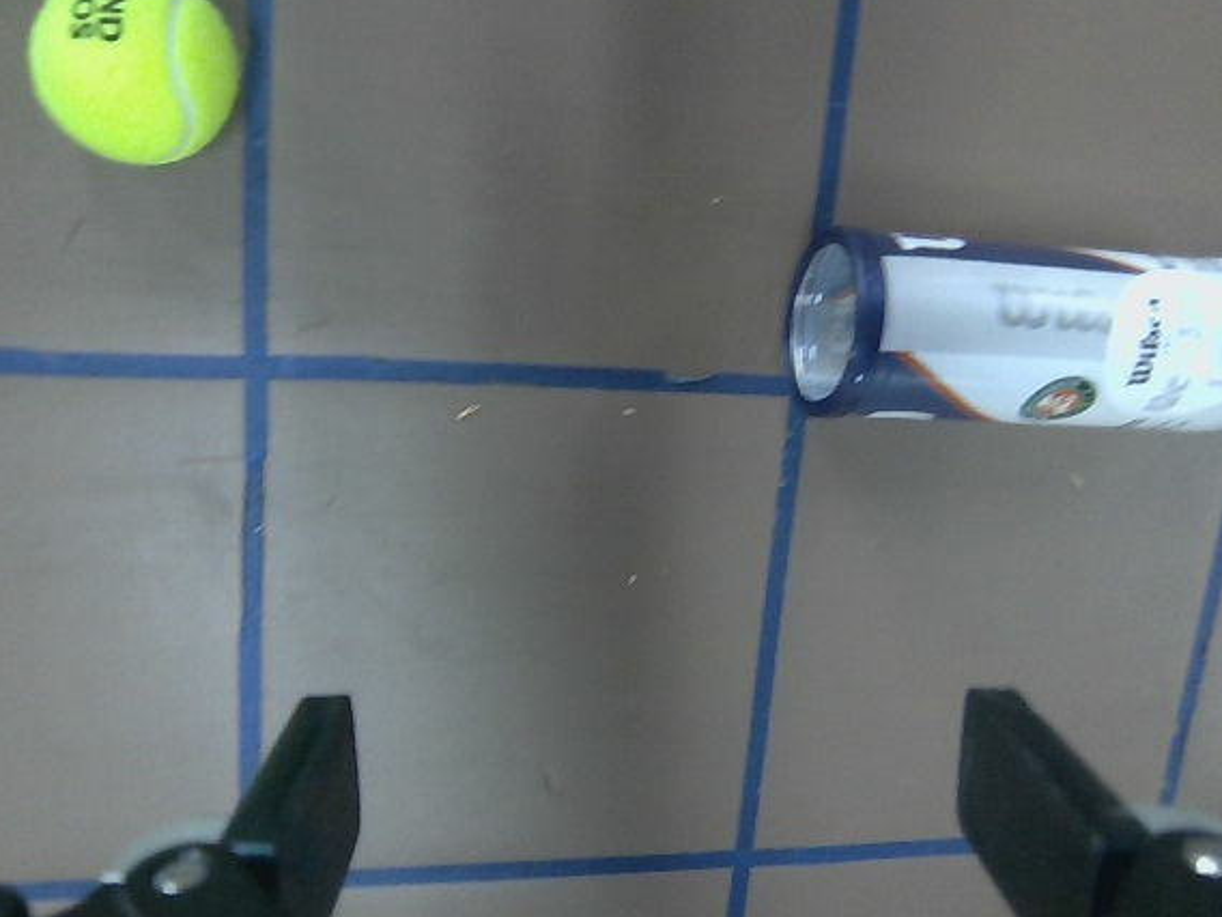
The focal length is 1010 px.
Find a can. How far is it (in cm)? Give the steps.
Location: (908, 328)
Endpoints: (1020, 421), (1028, 247)
Apparent size = √((1028 − 1020)² + (421 − 247)²) = 174 px
Physical size ≈ 7.0 cm
Distance = focal length × physical size / apparent size = 1010 × 7.0 / 174 = 40.6 cm
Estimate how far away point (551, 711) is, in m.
0.47
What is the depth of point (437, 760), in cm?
47.0
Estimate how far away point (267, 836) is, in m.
0.11
